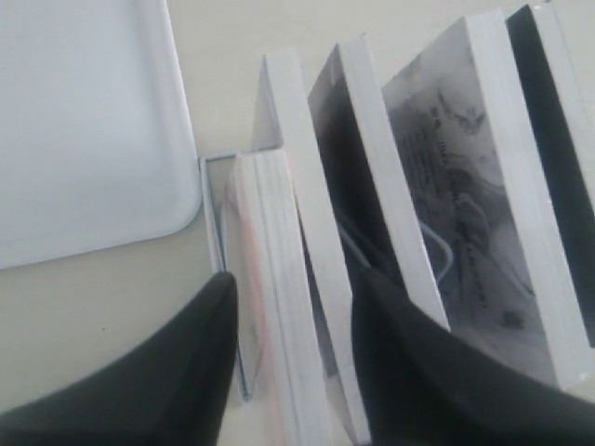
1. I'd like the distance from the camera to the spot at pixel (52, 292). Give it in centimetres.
33.9 centimeters.
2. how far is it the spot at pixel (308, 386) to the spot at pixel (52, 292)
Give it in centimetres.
26.9 centimeters.
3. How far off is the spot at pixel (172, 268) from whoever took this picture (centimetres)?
35.3 centimeters.
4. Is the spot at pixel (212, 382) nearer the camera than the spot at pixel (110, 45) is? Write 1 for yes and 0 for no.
1
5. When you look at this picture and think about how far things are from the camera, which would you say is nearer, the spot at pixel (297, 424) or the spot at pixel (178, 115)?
The spot at pixel (297, 424).
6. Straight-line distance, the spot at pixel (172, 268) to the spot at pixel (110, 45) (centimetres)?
18.2 centimeters.
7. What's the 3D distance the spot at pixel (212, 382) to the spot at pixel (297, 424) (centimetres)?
6.2 centimeters.
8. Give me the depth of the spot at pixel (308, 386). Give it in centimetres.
14.1 centimeters.
